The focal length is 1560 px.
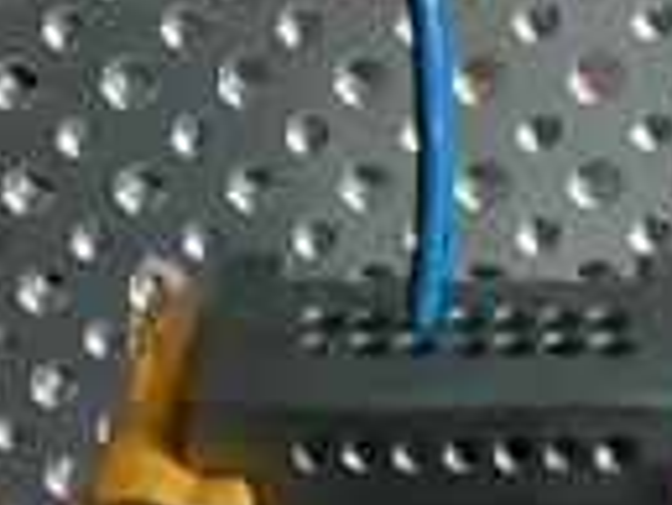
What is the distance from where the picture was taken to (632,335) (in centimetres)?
13.1

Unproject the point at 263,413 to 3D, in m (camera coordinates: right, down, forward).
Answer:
(-0.006, 0.013, 0.126)

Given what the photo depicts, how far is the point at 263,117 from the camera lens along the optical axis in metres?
0.271

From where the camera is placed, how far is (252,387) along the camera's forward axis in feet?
0.418

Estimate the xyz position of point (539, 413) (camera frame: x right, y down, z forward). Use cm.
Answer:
(1.6, 1.3, 12.4)

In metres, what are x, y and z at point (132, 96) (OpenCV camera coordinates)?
(-0.035, -0.027, 0.274)

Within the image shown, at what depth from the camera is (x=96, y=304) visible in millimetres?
291

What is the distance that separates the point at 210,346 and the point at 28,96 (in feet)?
0.505

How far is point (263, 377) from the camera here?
0.129m

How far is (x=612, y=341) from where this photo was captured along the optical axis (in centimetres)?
13.2

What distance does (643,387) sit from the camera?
0.125 meters

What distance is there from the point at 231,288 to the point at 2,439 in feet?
0.586

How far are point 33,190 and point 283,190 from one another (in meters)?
0.045

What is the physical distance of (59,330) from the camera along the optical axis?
0.294 m

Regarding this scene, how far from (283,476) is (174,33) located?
152 mm

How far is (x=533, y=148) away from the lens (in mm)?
270

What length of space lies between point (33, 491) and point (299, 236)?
0.075 m
